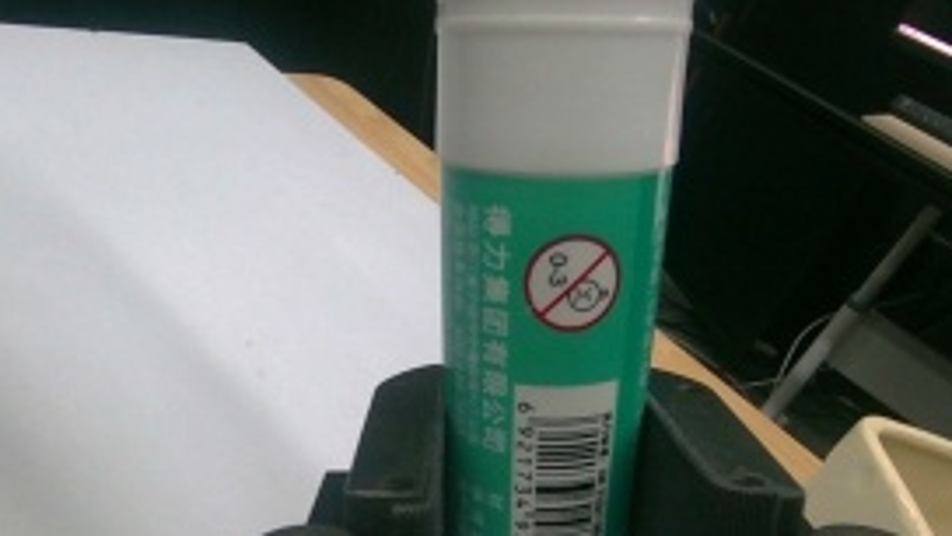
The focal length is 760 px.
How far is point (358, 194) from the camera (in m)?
0.489
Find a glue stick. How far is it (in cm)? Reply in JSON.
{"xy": [565, 33], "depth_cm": 6.8}
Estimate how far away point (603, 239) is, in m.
0.076
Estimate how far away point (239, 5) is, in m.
1.222
